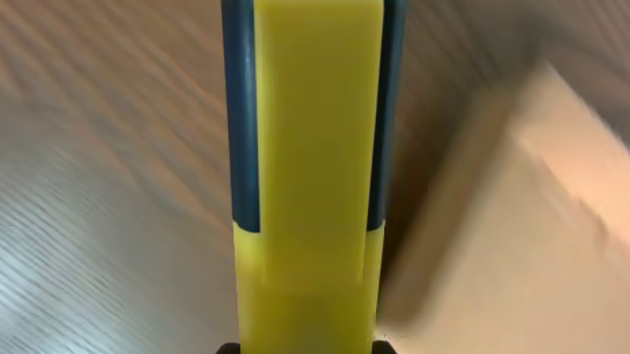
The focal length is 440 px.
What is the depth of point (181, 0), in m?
0.242
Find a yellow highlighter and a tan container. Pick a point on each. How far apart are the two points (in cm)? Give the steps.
Yellow highlighter: at (308, 170), depth ≈ 6.7 cm
Tan container: at (569, 250), depth ≈ 24.1 cm
Gap in the image plane ≈ 14.9 cm
Depth gap = 24.1 - 6.7 = 17.4 cm
Total distance = sqrt(gap in the image plane^2 + depth gap^2) = sqrt(14.9^2 + 17.4^2) = 22.9 cm
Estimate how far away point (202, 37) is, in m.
0.247
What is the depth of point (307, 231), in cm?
7.0
